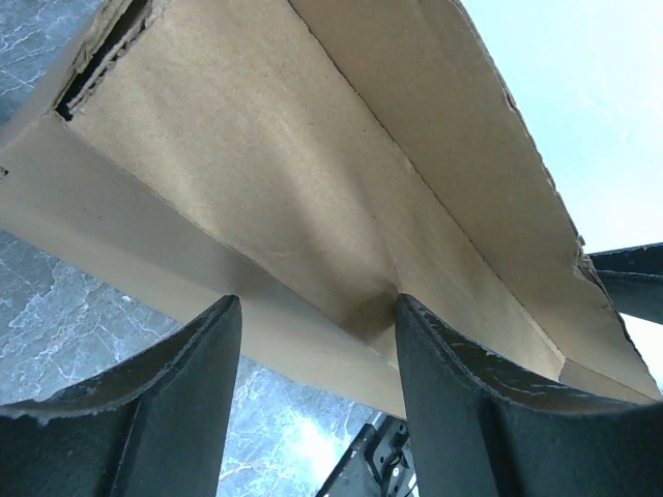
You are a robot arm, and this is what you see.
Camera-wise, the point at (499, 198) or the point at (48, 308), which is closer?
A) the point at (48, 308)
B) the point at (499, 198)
B) the point at (499, 198)

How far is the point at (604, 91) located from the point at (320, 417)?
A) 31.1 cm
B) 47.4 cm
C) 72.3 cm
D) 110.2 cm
B) 47.4 cm

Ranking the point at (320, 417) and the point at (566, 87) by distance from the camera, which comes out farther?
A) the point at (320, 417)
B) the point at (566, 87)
B) the point at (566, 87)

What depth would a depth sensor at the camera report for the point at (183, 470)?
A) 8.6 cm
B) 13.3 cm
A) 8.6 cm

